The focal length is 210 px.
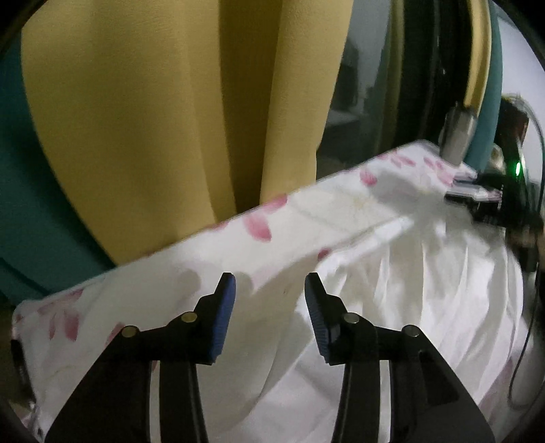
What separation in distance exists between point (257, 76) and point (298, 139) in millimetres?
79

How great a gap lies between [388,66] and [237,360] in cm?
117.4

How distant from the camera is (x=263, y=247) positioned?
21.7 cm

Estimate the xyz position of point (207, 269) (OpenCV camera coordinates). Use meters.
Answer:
(-0.061, 0.045, 0.195)

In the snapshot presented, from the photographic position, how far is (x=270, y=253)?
0.212 metres

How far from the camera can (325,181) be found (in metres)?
0.299

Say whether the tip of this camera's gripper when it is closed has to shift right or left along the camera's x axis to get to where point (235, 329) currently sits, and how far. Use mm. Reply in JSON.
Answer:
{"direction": "left", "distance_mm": 28}

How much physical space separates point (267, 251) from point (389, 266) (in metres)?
0.131

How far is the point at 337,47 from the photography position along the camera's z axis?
136 millimetres

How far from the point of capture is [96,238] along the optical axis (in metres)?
0.149

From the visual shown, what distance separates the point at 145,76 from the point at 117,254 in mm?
173

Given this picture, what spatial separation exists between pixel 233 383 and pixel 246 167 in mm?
226

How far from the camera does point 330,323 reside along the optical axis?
75mm

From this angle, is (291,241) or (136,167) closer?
(136,167)

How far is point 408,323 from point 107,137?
0.282 m

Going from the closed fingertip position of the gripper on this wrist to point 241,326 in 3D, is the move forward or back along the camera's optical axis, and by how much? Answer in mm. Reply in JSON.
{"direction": "forward", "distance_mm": 26}

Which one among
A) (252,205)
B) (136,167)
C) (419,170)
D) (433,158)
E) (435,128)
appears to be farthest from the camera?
(435,128)

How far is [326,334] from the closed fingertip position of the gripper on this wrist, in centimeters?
6.3

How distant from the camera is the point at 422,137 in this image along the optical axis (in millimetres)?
712

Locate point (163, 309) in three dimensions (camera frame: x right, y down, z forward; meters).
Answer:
(-0.096, 0.078, 0.160)

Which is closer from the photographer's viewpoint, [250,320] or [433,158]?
[250,320]

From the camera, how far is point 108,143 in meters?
0.102

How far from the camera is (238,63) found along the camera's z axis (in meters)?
0.158

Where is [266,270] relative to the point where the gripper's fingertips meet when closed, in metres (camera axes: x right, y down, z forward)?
(-0.003, 0.011, 0.066)

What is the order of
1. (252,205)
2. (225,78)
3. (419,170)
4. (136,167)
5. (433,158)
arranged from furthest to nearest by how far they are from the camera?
(433,158), (419,170), (252,205), (225,78), (136,167)

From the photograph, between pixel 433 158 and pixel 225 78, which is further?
pixel 433 158

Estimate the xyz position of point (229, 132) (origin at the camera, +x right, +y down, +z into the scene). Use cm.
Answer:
(-4.7, -10.3, 22.0)
